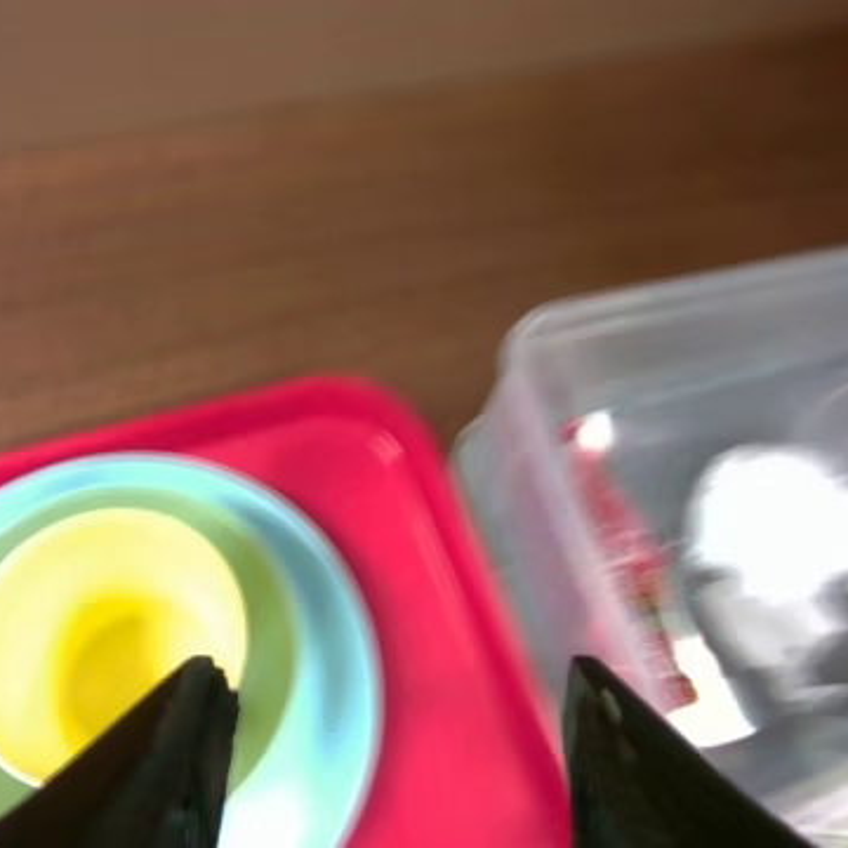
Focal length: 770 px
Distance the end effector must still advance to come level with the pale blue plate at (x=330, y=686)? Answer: 0.151 meters.
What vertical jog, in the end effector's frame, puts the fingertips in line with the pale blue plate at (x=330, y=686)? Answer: 0.149 meters down.
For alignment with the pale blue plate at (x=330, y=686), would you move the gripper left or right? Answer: Left.
